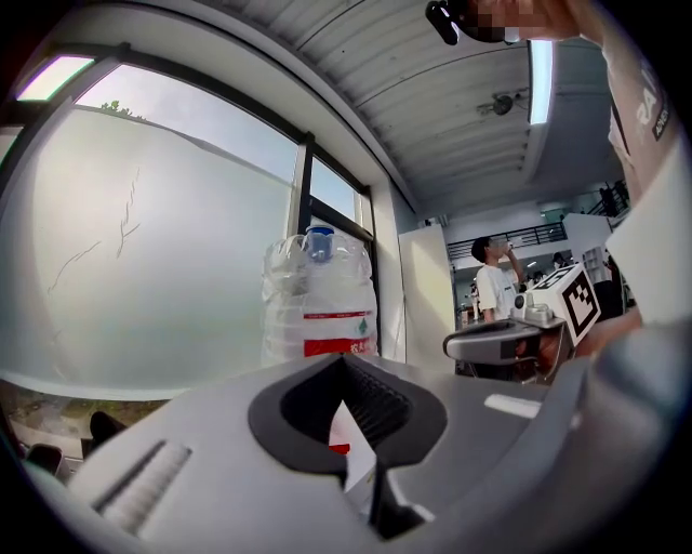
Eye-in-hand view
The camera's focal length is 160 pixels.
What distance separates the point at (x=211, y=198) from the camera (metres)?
0.629 metres.
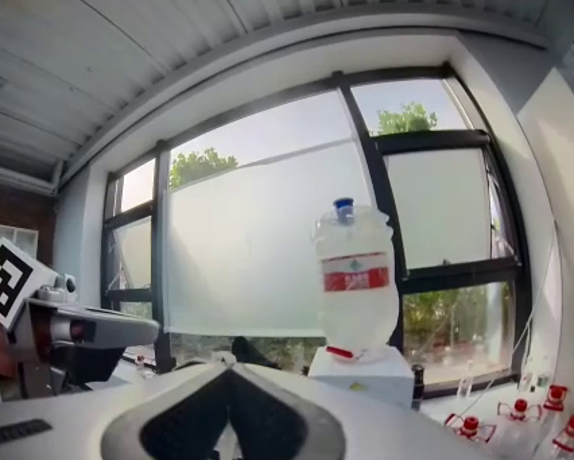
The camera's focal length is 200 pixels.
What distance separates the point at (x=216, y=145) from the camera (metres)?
1.672 metres.
